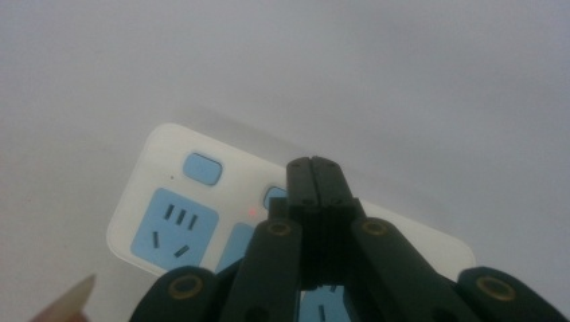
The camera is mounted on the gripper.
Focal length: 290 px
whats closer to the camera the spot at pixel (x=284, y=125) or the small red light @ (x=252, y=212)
Comparing the spot at pixel (x=284, y=125) and the small red light @ (x=252, y=212), the smaller distance from the camera belongs to the small red light @ (x=252, y=212).
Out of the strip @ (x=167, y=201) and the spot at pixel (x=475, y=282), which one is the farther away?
Of the strip @ (x=167, y=201) and the spot at pixel (x=475, y=282), the camera is farther from the strip @ (x=167, y=201).
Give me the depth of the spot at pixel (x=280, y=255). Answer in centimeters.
The depth of the spot at pixel (x=280, y=255) is 6.2 cm.
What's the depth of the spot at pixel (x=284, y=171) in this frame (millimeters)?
Seen from the camera, the spot at pixel (x=284, y=171) lies at a depth of 139 mm.
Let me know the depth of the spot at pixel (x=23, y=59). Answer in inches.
The distance between the lens and the spot at pixel (x=23, y=59) is 7.1 in.
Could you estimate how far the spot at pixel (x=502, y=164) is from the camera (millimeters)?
The distance between the lens and the spot at pixel (x=502, y=164) is 164 mm.
